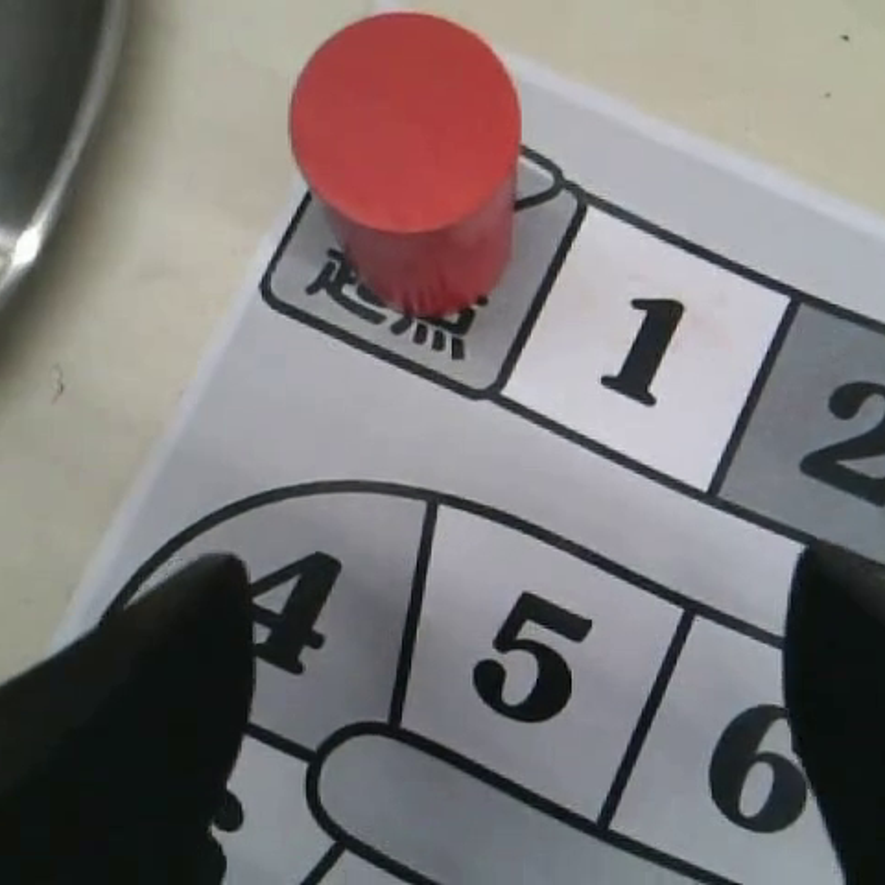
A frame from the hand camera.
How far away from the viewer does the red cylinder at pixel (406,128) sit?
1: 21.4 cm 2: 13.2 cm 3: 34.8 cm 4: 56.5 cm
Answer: 2
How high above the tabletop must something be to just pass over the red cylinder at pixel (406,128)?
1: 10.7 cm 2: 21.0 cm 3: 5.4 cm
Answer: 3
